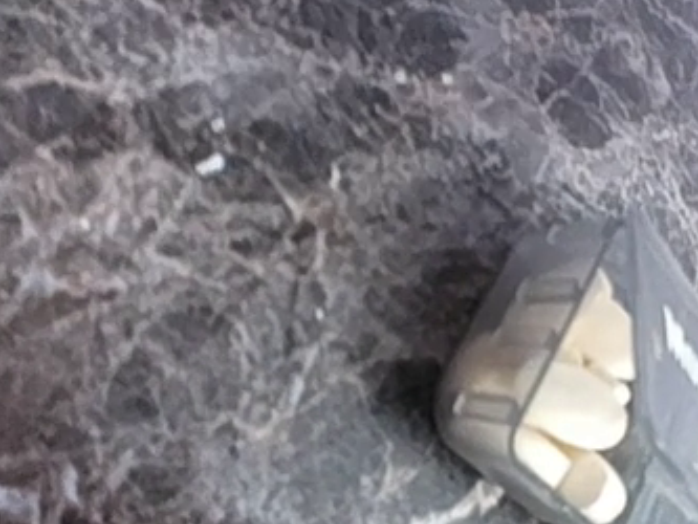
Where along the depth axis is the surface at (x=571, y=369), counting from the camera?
8.5 cm
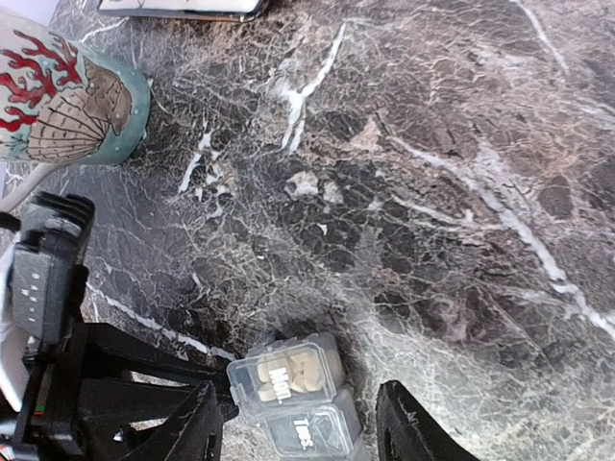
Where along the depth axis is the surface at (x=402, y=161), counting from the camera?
13.1 cm
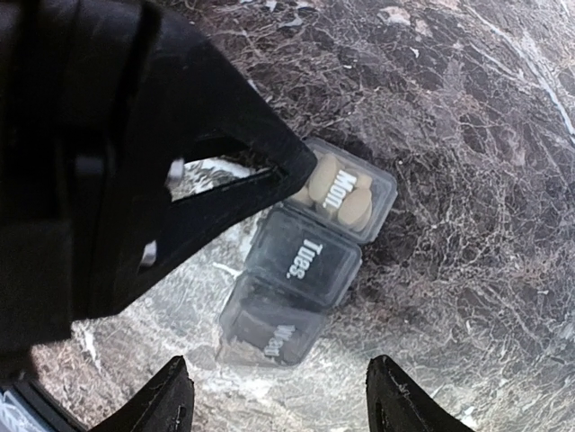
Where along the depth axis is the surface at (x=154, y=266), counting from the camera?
6.8 cm
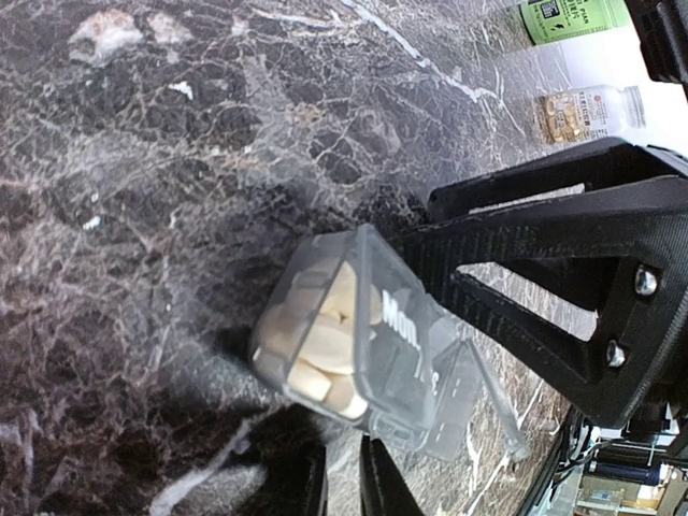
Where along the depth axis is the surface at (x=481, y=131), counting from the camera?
17.4 cm
